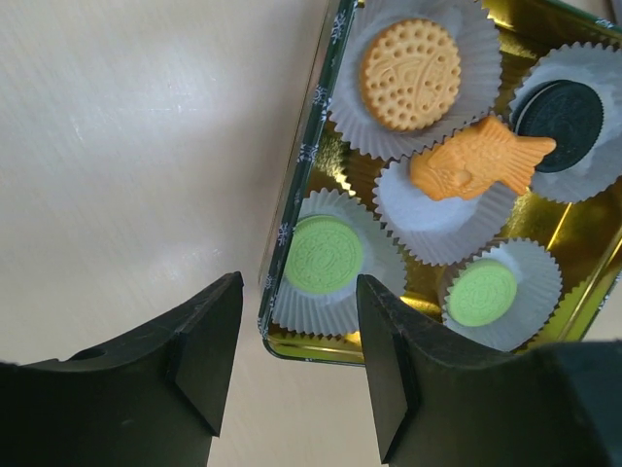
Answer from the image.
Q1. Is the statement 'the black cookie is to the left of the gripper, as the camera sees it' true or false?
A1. false

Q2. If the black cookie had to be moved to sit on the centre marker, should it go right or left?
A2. left

